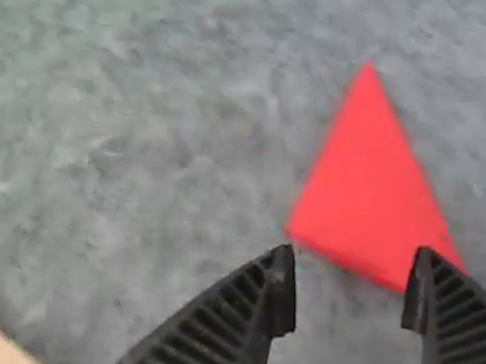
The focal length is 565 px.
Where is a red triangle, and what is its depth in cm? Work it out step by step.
Position in the image: (366, 181)
Edge pixels: (287, 228), (420, 165)
Size in the image = √((420 - 287)² + (228 - 165)²) = 147 px
Actual size ≈ 5.2 cm
Distance = focal length × actual size / size in the image = 565 × 5.2 / 147 = 20.0 cm
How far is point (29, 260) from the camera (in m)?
0.165
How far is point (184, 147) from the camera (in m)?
0.186
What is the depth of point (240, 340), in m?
0.097
